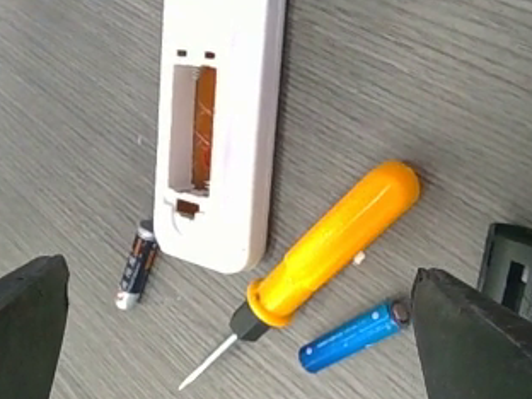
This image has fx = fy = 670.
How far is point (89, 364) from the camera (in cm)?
33.0
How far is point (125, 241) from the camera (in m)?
0.300
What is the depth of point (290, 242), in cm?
23.9
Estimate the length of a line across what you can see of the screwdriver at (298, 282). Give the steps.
Physical span ≈ 1.4 cm
Edge pixels: (280, 263), (309, 294)
Span in the image = √((309 - 280)² + (294 - 263)²) = 42 px
